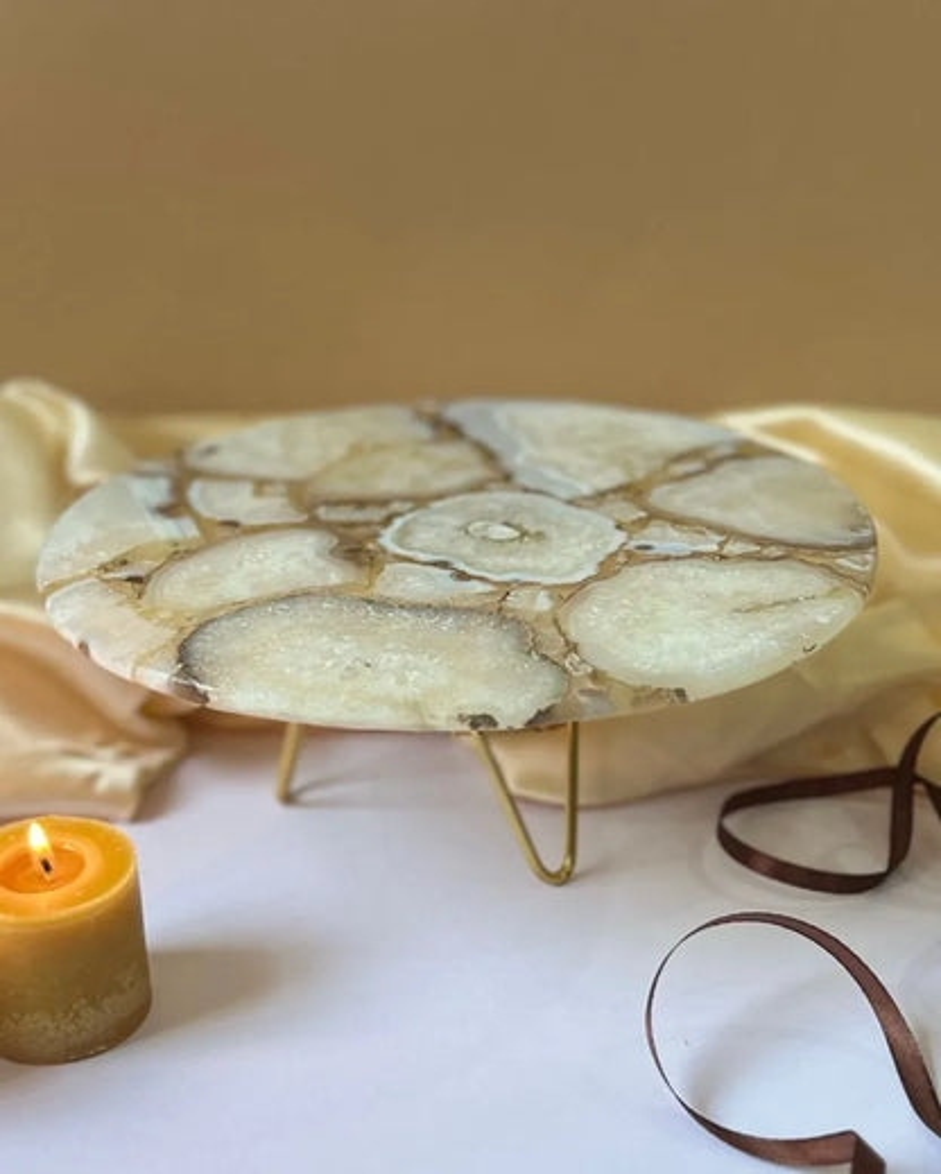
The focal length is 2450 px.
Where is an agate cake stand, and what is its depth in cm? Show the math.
Position in the image: (460, 571)
Opposite edges: (39, 577), (874, 557)
Apparent span = √((874 - 39)² + (577 - 557)²) = 835 px
Real span ≈ 29.5 cm
Depth = focal length × real span / apparent span = 2450 × 29.5 / 835 = 86.6 cm
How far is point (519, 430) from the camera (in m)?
1.000
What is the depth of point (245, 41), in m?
1.110
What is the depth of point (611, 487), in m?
0.939
